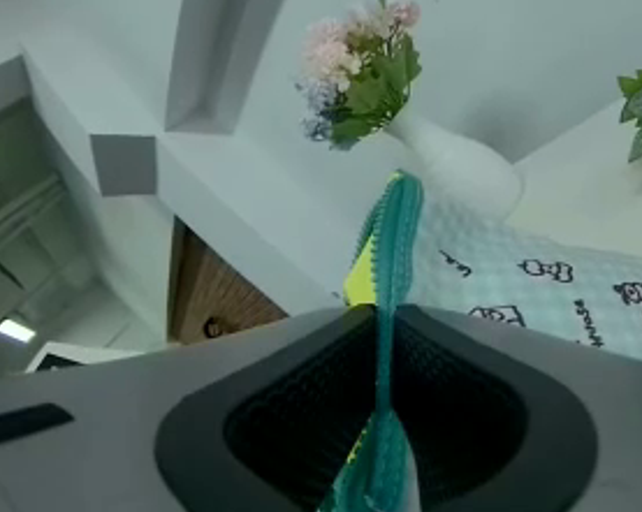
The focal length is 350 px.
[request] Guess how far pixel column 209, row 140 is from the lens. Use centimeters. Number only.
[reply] 103.9
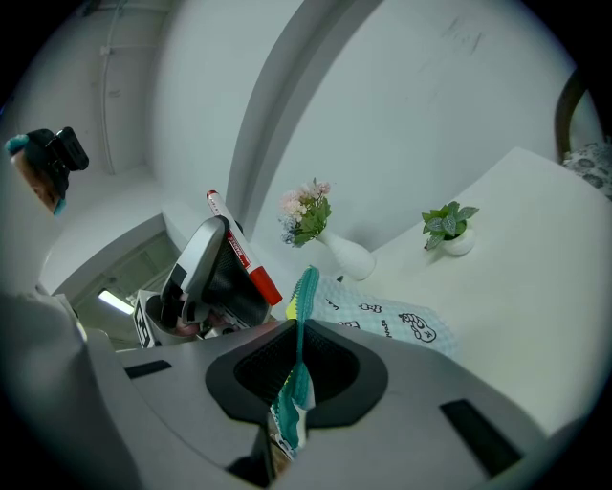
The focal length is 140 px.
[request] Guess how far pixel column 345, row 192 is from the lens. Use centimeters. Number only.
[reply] 57.1
